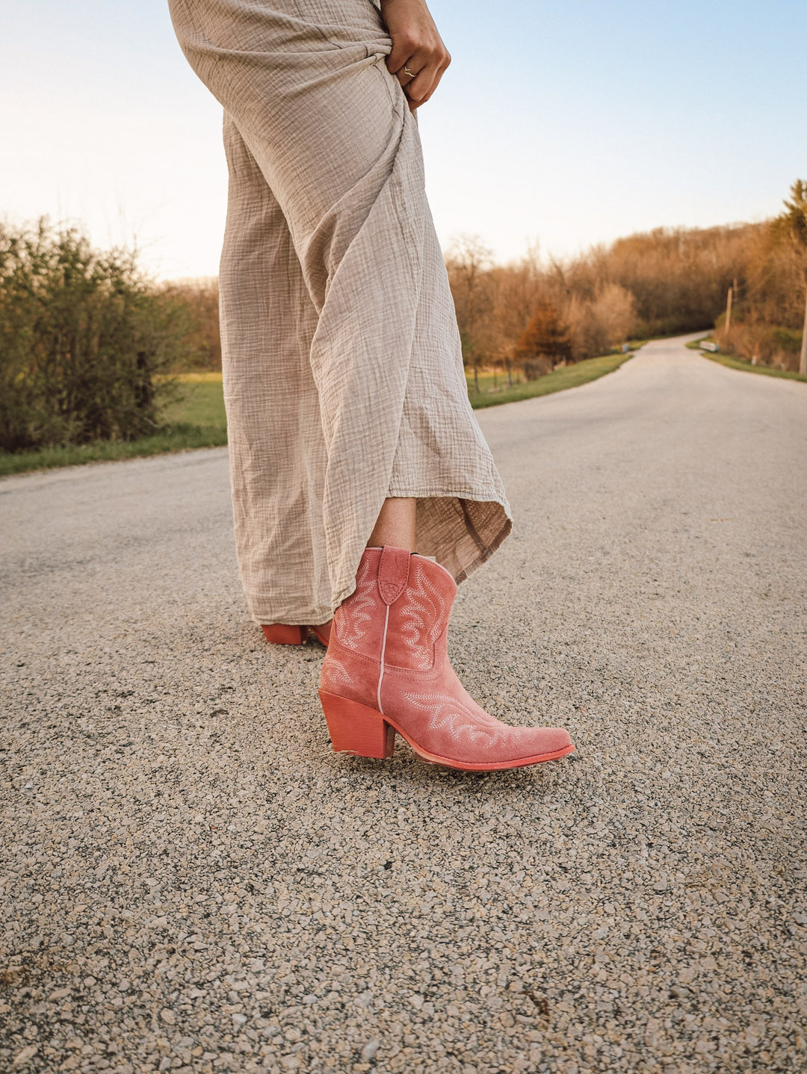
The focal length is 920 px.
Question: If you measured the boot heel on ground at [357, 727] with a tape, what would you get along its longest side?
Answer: About 97 millimetres.

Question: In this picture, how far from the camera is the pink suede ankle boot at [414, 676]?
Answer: Looks like 995 millimetres.

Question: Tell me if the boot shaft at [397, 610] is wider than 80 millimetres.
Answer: Yep

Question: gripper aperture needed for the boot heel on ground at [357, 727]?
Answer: Approximately 57 millimetres.

